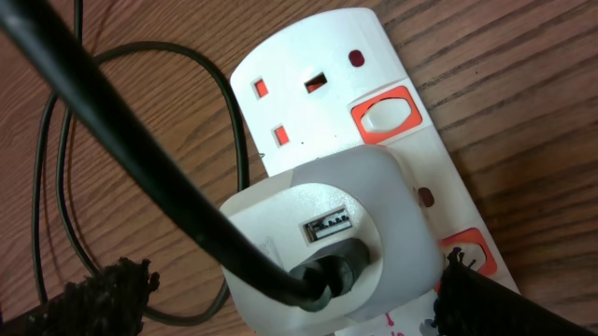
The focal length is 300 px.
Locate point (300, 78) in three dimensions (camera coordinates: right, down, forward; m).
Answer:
(0.002, -0.035, 0.120)

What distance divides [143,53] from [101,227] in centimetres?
12.8

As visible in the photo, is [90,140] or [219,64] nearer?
[219,64]

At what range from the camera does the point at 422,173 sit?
0.10 meters

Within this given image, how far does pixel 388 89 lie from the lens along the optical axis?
110 mm

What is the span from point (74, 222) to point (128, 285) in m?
0.20

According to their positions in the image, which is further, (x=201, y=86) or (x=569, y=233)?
(x=201, y=86)

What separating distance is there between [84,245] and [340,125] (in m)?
0.23

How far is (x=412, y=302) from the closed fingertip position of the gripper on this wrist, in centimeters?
4.4

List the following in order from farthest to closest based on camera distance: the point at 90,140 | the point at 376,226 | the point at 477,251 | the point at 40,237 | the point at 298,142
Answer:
1. the point at 40,237
2. the point at 90,140
3. the point at 298,142
4. the point at 477,251
5. the point at 376,226

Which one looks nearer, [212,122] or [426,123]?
[426,123]

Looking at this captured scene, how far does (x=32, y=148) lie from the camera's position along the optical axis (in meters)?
0.26

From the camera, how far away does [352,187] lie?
0.260ft

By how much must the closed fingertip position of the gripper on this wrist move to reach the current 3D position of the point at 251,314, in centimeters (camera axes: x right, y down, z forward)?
(-1.4, 1.3, 0.2)

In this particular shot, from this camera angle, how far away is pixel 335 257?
0.201 feet

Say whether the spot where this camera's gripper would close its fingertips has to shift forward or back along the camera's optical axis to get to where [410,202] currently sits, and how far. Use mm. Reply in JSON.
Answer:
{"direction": "back", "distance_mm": 18}

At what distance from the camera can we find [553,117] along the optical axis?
0.11 meters

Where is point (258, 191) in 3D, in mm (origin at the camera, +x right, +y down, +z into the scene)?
(-12, 8, 96)

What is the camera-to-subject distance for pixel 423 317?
10.4cm

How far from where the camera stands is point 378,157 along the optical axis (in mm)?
83

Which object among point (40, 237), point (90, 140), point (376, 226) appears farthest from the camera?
point (40, 237)

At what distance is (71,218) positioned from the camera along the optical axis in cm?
23.6

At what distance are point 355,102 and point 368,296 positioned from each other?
2.61 inches

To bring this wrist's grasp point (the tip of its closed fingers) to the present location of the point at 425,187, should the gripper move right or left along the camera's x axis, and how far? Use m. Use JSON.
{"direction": "right", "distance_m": 0.044}

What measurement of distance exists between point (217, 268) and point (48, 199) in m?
0.18

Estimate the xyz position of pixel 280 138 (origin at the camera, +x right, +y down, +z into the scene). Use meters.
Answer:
(-0.006, -0.011, 0.125)

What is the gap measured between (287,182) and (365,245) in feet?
0.09
